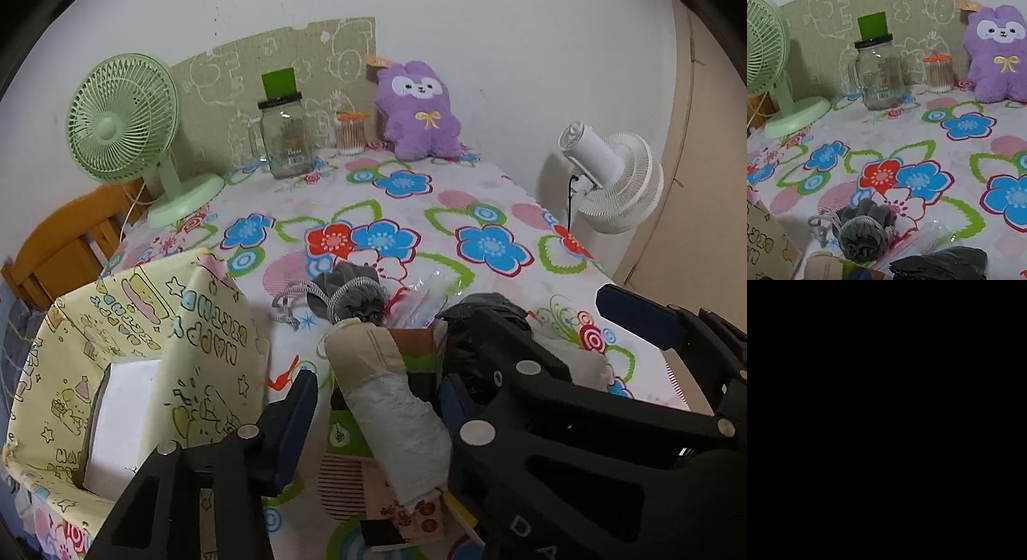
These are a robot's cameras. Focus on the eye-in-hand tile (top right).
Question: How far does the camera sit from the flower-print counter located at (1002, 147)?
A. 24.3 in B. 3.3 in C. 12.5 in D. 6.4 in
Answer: C

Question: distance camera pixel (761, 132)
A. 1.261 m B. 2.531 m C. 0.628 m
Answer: C

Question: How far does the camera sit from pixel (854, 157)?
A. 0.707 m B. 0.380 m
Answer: B

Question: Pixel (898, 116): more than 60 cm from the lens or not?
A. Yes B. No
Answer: B

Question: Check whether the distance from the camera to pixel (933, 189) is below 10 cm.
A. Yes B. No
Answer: B

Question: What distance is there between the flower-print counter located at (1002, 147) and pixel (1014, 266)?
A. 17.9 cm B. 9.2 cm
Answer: A

